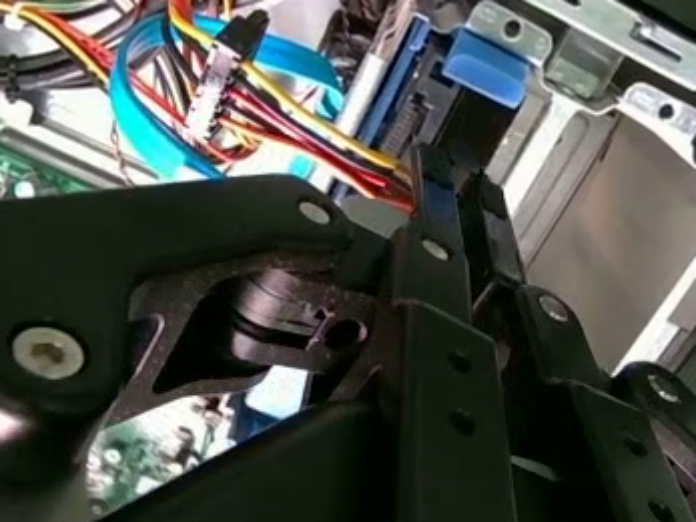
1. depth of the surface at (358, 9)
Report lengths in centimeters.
27.7
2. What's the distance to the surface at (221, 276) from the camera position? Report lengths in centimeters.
9.9
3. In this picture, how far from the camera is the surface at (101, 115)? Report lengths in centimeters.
32.4
